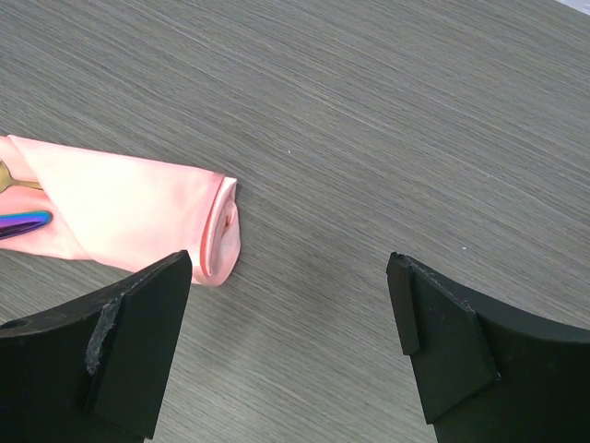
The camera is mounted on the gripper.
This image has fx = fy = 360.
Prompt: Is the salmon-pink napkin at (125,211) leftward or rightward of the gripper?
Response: Left.

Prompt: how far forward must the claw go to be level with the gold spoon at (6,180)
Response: About 4.3 in along the axis.

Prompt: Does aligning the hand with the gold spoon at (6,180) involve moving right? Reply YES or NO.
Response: NO.

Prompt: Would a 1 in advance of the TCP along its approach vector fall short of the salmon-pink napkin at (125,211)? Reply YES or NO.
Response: YES.

